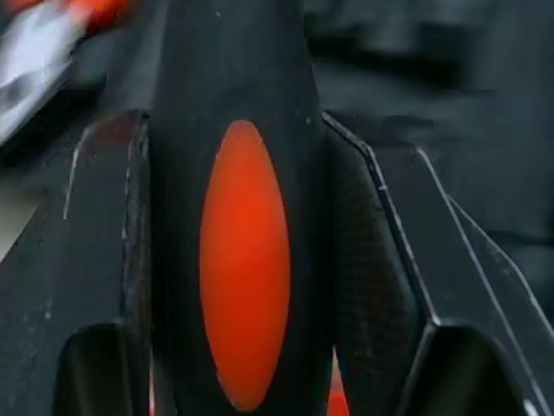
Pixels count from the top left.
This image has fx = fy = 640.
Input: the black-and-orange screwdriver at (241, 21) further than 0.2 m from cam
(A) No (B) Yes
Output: A
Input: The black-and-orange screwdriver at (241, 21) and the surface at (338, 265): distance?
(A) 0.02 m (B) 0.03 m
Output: B
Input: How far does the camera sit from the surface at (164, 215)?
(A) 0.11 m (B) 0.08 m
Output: B
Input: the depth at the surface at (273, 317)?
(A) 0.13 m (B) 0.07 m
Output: B
